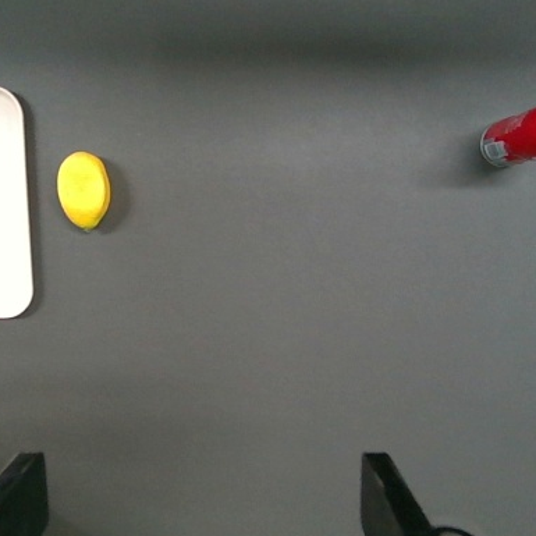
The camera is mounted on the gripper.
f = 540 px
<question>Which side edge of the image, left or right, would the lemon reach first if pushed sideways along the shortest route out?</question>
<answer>left</answer>
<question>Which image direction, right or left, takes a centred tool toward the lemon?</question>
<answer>left</answer>
